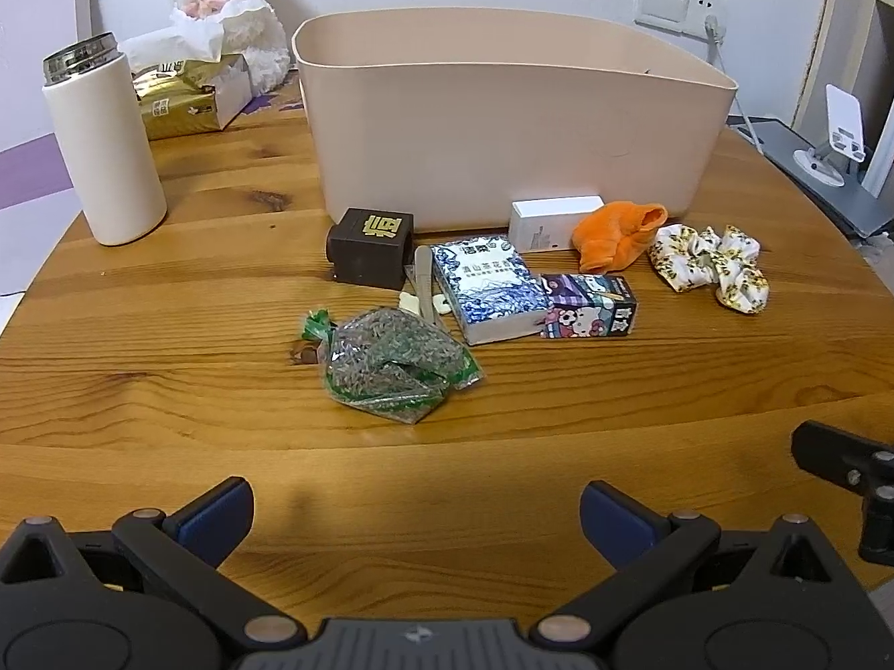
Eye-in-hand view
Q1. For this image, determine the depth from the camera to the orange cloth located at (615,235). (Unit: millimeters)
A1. 261 mm

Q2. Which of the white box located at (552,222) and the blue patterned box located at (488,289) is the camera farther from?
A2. the white box

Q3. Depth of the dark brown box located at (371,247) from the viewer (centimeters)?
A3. 25.2 cm

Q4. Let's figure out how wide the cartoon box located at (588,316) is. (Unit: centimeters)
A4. 3.3 cm

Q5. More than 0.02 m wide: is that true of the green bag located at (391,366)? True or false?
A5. true

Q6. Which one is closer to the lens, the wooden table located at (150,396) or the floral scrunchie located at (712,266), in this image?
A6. the wooden table

